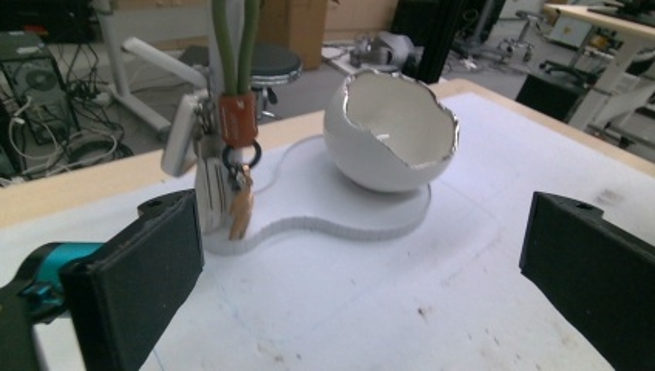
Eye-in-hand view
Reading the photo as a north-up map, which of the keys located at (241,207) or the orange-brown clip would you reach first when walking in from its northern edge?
the orange-brown clip
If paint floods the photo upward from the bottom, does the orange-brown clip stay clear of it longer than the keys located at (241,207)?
yes
